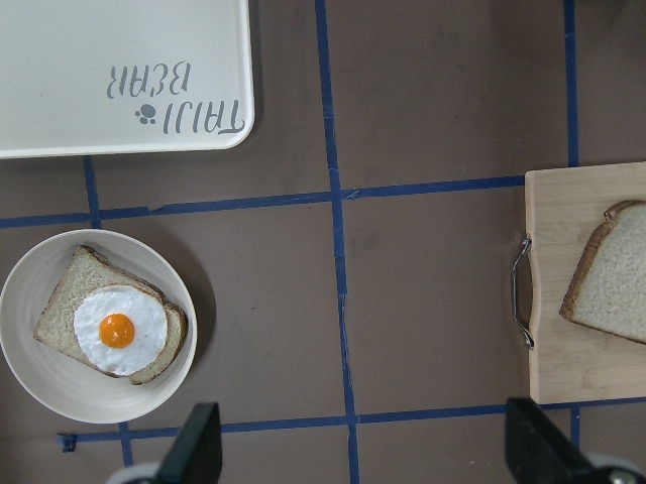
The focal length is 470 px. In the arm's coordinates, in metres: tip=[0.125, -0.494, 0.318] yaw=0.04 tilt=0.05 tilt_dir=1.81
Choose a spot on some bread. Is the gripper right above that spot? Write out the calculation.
Bread: pixel (88, 272)
Where the gripper would land: (341, 279)
Gap right in the image ≈ -0.248 m
Gap up in the image ≈ 0.015 m
Image right, in the arm's axes = (cos(yaw), sin(yaw)) = (cos(0.04), sin(0.04)) = (0.999, 0.040)
Image up, in the arm's axes = (-sin(yaw), cos(yaw)) = (-0.040, 0.999)
Move = gap right × image right + gap up × image up = -0.248 × (0.999, 0.040) + 0.015 × (-0.040, 0.999) = (-0.248, 0.005) m
Target = tip + move = (0.125, -0.494) + (-0.248, 0.005) = (-0.123, -0.489) m
Length of the move = √((-0.248)² + 0.005²) = 0.248 m
Lined up (within 0.02 m)? 0.248 ≥ 0.02, so no
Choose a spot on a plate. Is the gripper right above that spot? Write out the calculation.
Plate: pixel (68, 387)
Where the gripper would land: (341, 279)
Gap right in the image ≈ -0.283 m
Gap up in the image ≈ -0.106 m
Image right, in the arm's axes = (cos(yaw), sin(yaw)) = (cos(0.04), sin(0.04)) = (0.999, 0.040)
Image up, in the arm's axes = (-sin(yaw), cos(yaw)) = (-0.040, 0.999)
Move = gap right × image right + gap up × image up = -0.283 × (0.999, 0.040) + (-0.106) × (-0.040, 0.999) = (-0.278, -0.117) m
Target = tip + move = (0.125, -0.494) + (-0.278, -0.117) = (-0.153, -0.611) m
Length of the move = √((-0.278)² + (-0.117)²) = 0.302 m
Lined up (within 0.02 m)? 0.302 ≥ 0.02, so no
